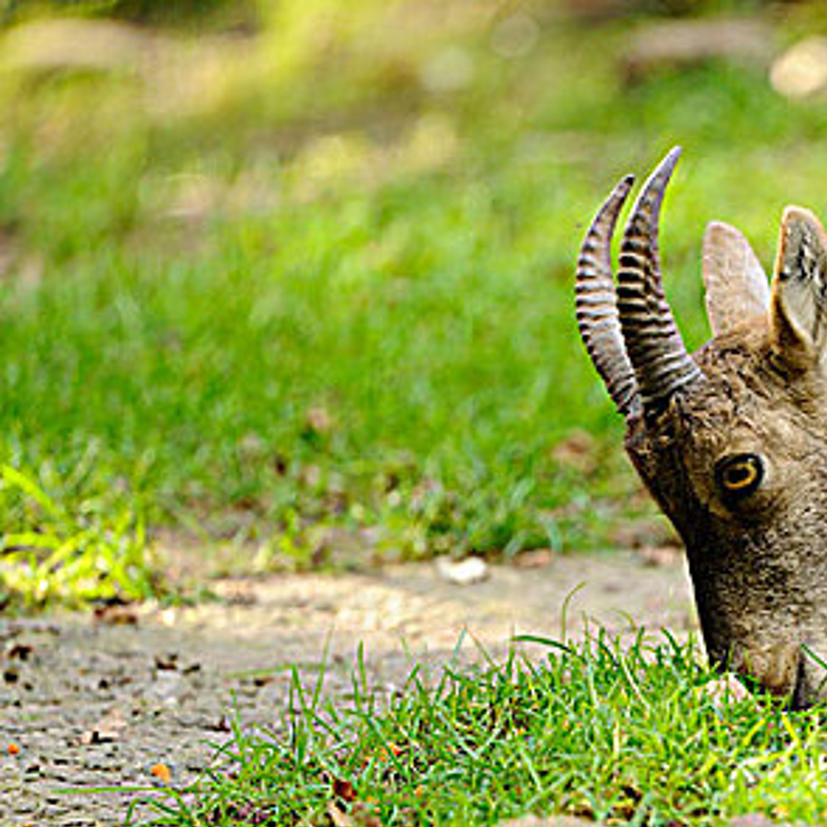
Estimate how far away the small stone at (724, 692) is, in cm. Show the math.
Edges: (700, 694), (747, 687)
True span ≈ 12.3 cm
Apparent span = √((747 − 700)² + (694 − 687)²) = 48 px
Focal length ≈ 3600 px
Depth = focal length × true span ÷ apparent span = 3600 × 12.3 ÷ 48 = 922.5 cm
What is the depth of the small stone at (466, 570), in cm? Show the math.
Edges: (437, 571), (489, 568)
True span ≈ 21.1 cm
Apparent span = √((489 − 437)² + (571 − 568)²) = 52 px
Depth = focal length × true span ÷ apparent span = 3600 × 21.1 ÷ 52 = 1460.8 cm
